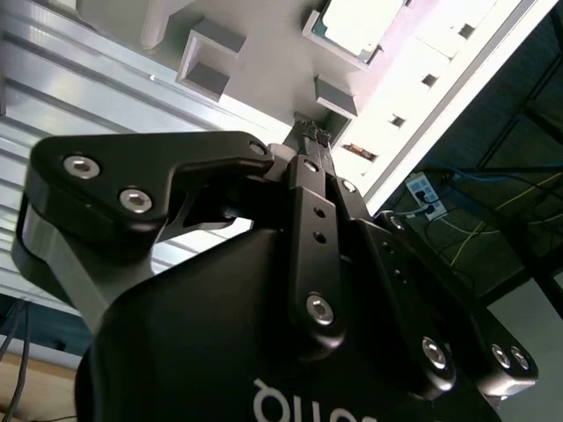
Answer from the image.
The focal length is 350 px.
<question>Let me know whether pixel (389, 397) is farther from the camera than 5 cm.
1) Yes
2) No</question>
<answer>1)</answer>
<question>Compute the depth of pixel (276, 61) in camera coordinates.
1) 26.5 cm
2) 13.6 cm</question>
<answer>1)</answer>
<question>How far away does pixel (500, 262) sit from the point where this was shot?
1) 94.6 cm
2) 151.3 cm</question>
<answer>2)</answer>
